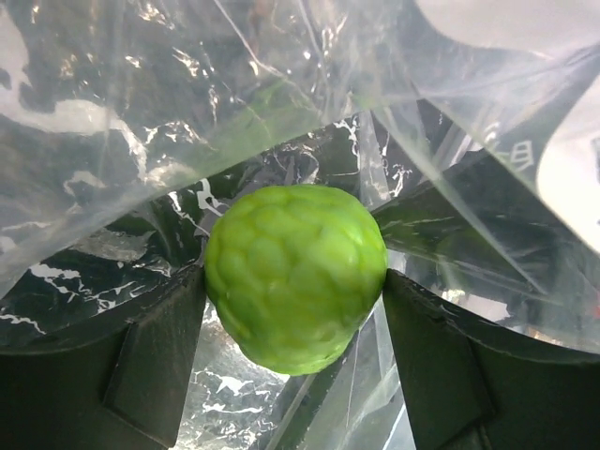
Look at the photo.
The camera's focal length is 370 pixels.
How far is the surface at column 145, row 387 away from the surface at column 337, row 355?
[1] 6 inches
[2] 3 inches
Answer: [2] 3 inches
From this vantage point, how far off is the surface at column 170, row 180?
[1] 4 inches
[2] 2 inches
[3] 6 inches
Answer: [3] 6 inches
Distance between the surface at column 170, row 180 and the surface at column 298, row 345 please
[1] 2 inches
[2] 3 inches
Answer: [2] 3 inches
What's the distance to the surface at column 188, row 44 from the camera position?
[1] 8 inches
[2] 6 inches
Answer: [2] 6 inches
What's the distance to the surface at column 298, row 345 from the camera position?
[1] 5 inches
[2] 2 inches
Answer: [1] 5 inches
